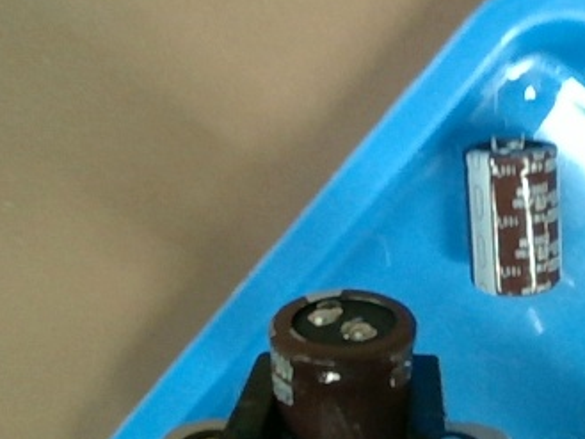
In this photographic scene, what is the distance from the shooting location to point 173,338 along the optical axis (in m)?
0.26

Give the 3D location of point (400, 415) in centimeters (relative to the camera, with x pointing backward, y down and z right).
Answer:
(-14.0, 3.9, 2.2)

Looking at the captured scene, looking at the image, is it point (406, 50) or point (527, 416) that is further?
point (527, 416)

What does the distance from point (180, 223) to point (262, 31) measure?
0.239ft

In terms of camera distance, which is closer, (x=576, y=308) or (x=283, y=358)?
(x=283, y=358)

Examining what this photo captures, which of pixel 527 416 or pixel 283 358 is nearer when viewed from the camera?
pixel 283 358

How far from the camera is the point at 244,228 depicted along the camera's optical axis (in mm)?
248

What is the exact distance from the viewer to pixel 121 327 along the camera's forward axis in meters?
0.26

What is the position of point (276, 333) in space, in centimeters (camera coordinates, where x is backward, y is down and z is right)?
(-14.5, 2.3, -0.3)

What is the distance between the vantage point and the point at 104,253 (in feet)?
0.84

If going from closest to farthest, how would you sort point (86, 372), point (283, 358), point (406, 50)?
point (283, 358) → point (406, 50) → point (86, 372)

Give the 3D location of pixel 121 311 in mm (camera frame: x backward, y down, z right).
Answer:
(-261, 32, -60)

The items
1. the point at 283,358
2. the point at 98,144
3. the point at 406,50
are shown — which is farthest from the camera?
the point at 98,144

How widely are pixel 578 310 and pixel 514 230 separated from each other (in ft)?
0.19

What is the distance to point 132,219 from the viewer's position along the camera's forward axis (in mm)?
251

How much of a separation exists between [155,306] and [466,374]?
11.5cm

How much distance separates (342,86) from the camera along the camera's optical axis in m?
0.23

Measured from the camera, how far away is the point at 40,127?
0.25 metres

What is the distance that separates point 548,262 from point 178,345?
13.5 cm

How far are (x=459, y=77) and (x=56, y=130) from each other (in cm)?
13.8

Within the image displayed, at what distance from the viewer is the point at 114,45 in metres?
0.23

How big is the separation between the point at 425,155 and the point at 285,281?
0.06 metres

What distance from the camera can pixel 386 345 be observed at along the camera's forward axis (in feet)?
0.45
